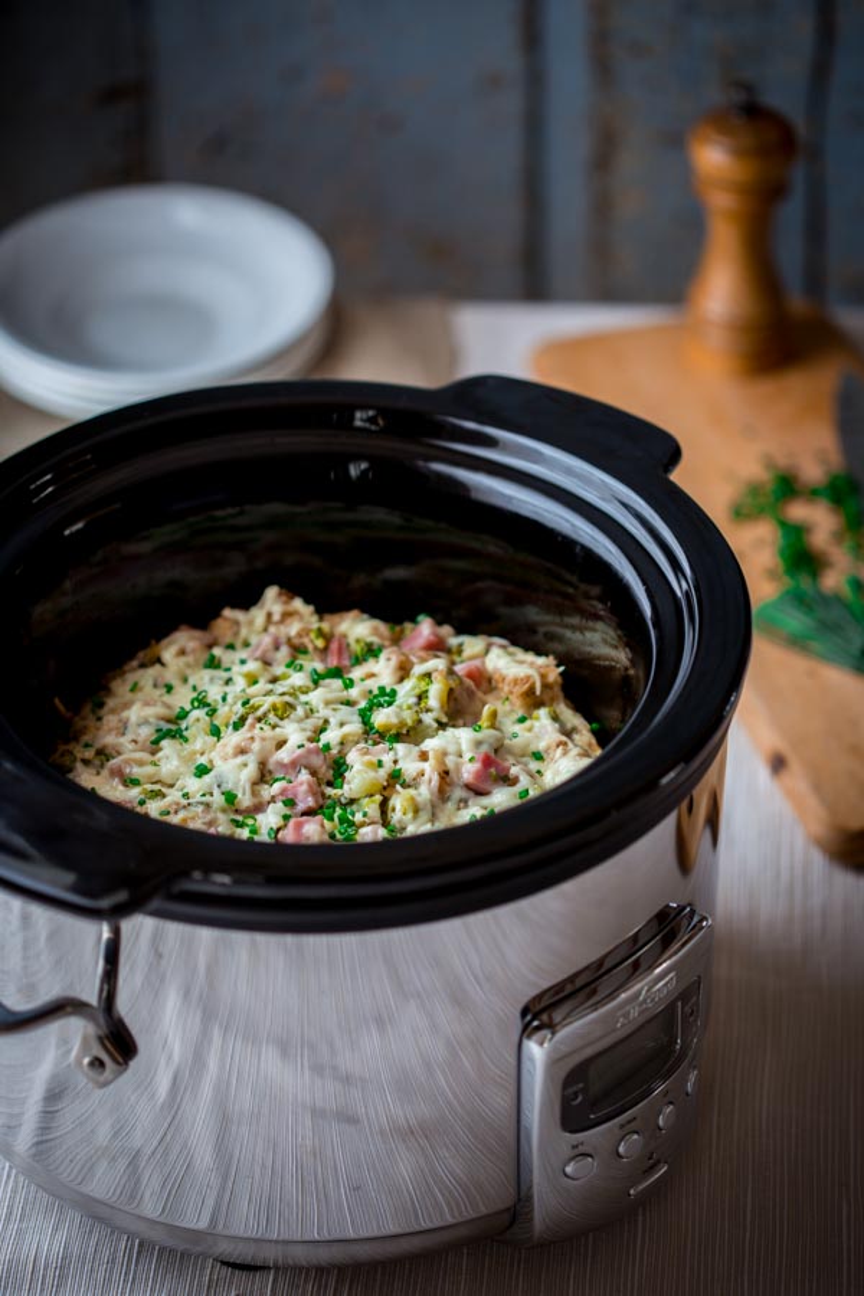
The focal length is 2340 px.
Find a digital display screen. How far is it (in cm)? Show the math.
Pixel: (632, 1062)
Edge pixels: (589, 1105), (678, 1008)
Size in pixels = √((678 - 589)² + (1105 - 1008)²) = 132 px
Physical size ≈ 5.1 cm
Depth = focal length · physical size / size in pixels = 2340 · 5.1 / 132 = 90.4 cm
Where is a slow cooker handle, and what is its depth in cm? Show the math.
Pixel: (565, 421)
Edge pixels: (441, 389), (680, 458)
Size in pixels = √((680 - 441)² + (458 - 389)²) = 249 px
Physical size ≈ 10.6 cm
Depth = focal length · physical size / size in pixels = 2340 · 10.6 / 249 = 99.6 cm
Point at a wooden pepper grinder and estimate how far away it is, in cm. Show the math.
Pixel: (739, 235)
Edge pixels: (736, 370), (742, 82)
Size in pixels = √((742 - 736)² + (370 - 82)²) = 288 px
Physical size ≈ 17.7 cm
Depth = focal length · physical size / size in pixels = 2340 · 17.7 / 288 = 143.8 cm
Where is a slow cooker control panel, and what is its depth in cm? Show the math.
Pixel: (611, 1085)
Edge pixels: (542, 1240), (689, 906)
Size in pixels = √((689 - 542)² + (1240 - 906)²) = 365 px
Physical size ≈ 14.1 cm
Depth = focal length · physical size / size in pixels = 2340 · 14.1 / 365 = 90.4 cm
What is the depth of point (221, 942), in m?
0.818
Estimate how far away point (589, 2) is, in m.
1.803
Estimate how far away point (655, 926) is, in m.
0.892
